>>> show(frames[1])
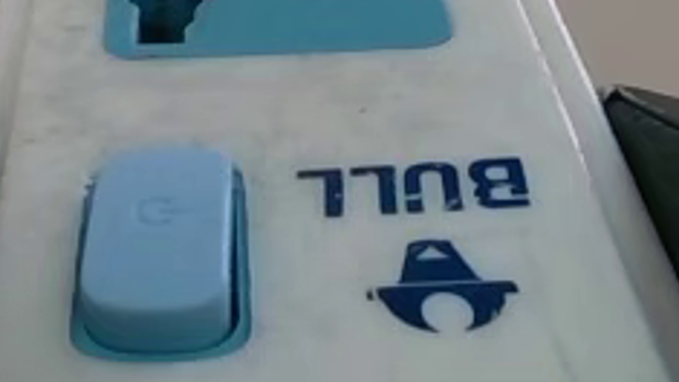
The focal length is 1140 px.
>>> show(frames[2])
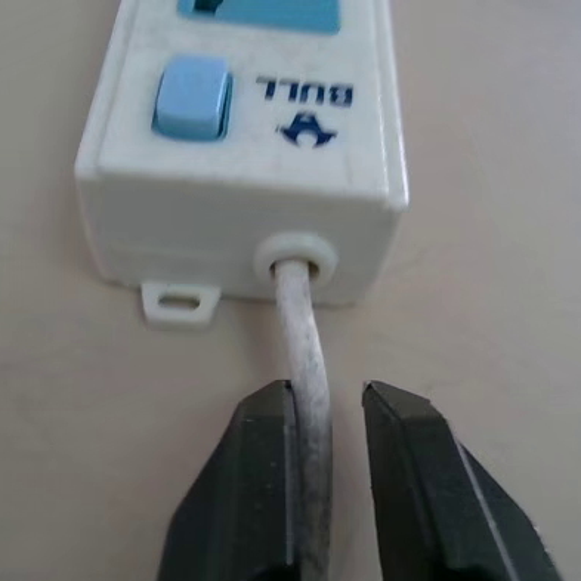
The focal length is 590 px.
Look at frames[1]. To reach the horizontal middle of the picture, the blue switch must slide right.
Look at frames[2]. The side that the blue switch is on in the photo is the left.
